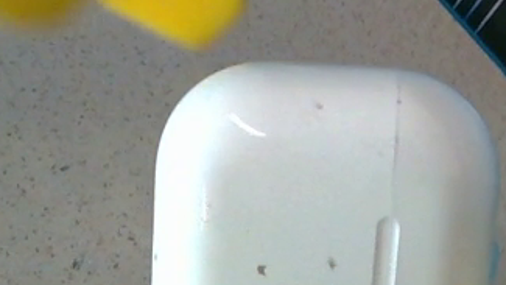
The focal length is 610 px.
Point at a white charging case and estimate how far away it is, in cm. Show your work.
Pixel: (324, 217)
Edges: (154, 269), (488, 282)
Apparent span = √((488 - 154)² + (282 - 269)²) = 334 px
Physical span ≈ 4.1 cm
Distance = focal length · physical span / apparent span = 610 · 4.1 / 334 = 7.5 cm
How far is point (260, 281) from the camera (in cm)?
7.2
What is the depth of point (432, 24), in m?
0.597
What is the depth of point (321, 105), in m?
0.073
